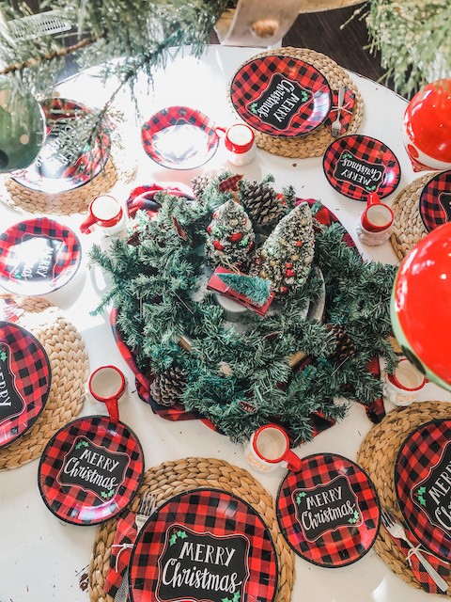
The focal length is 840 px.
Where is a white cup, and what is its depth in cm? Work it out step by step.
Location: (271, 450)
Edges: (251, 437), (300, 467)
Apparent span = √((300 - 251)² + (467 - 437)²) = 57 px
Actual span ≈ 10.7 cm
Depth = focal length · actual span / apparent span = 840 · 10.7 / 57 = 157.7 cm
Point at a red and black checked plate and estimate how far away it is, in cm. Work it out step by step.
Location: (329, 511)
Edges: (315, 454), (342, 565)
Apparent span = √((342 - 315)² + (565 - 454)²) = 114 px
Actual span ≈ 21.1 cm
Depth = focal length · actual span / apparent span = 840 · 21.1 / 114 = 155.5 cm
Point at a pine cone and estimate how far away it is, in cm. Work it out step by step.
Location: (262, 204)
Edges: (246, 185), (277, 221)
Apparent span = √((277 - 246)² + (221 - 185)²) = 48 px
Actual span ≈ 9.3 cm
Depth = focal length · actual span / apparent span = 840 · 9.3 / 48 = 162.8 cm
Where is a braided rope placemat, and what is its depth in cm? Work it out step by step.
Location: (183, 483)
Edges: (99, 528), (273, 503)
Apparent span = √((273 - 99)² + (528 - 503)²) = 176 px
Actual span ≈ 33.0 cm
Depth = focal length · actual span / apparent span = 840 · 33.0 / 176 = 157.5 cm
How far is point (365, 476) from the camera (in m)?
1.56
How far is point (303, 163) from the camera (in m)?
1.89
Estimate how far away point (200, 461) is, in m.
1.59
